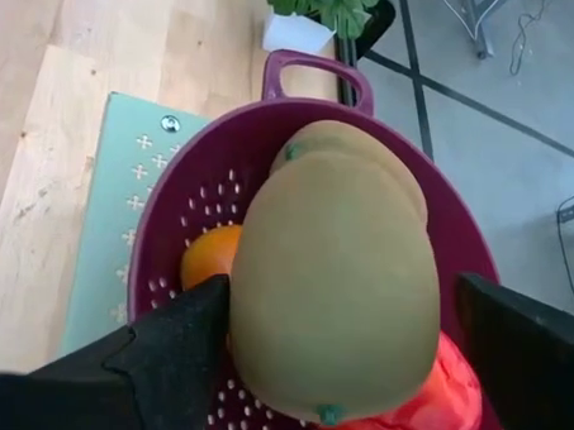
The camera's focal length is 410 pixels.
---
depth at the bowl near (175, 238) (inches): 5.1
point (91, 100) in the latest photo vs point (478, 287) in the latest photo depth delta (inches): 10.3
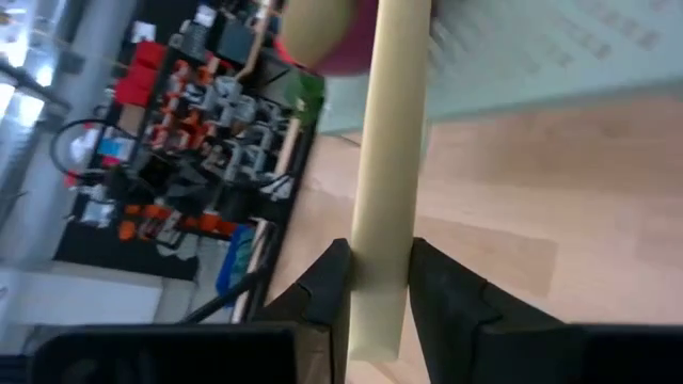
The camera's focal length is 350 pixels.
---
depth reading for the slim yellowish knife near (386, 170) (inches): 3.8
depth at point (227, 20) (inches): 89.8
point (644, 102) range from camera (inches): 10.5
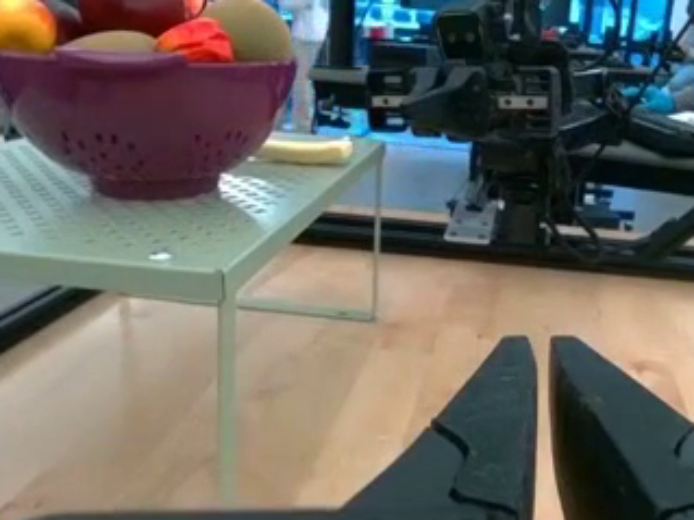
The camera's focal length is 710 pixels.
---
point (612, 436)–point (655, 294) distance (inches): 25.9
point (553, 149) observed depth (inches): 27.6
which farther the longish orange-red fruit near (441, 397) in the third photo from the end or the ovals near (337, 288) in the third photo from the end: longish orange-red fruit
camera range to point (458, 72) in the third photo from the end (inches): 92.9
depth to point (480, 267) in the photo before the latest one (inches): 13.6
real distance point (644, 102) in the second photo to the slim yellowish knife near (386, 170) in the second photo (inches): 11.3
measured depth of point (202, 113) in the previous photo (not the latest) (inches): 89.9
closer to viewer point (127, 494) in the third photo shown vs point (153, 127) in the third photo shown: point (153, 127) in the third photo shown
